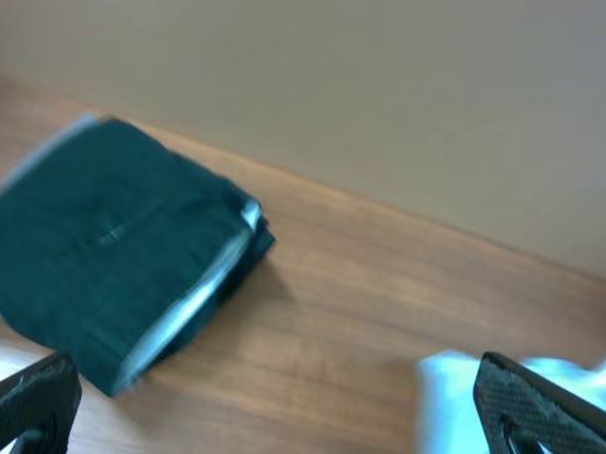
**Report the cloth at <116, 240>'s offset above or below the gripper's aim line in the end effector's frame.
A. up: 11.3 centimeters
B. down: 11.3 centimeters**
B

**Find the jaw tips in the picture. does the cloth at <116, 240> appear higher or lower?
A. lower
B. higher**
B

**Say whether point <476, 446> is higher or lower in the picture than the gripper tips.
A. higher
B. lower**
B

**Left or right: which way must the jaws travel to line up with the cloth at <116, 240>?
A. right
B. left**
B

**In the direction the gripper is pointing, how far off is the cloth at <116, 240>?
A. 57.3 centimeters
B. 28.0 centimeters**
B

